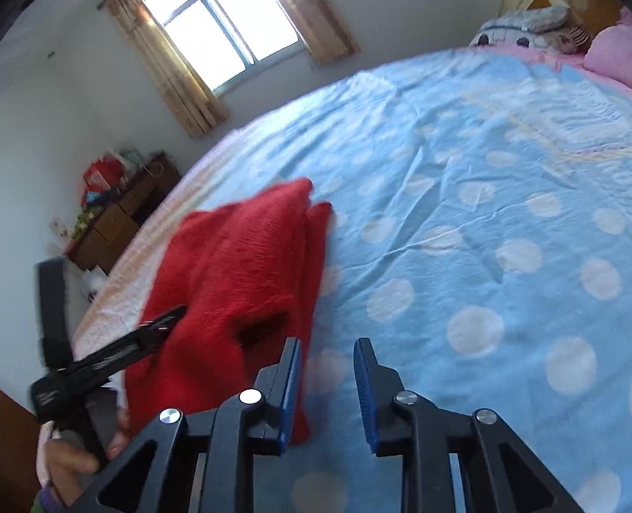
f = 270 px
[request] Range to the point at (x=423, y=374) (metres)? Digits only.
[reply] 0.115
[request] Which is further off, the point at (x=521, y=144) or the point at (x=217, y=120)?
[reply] point at (x=217, y=120)
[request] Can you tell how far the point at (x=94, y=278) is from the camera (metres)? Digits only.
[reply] 1.505
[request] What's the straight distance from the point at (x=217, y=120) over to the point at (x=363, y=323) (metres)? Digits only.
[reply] 2.255
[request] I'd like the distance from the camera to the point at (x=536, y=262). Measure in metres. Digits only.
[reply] 0.119
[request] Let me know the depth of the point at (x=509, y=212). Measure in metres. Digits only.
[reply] 0.153
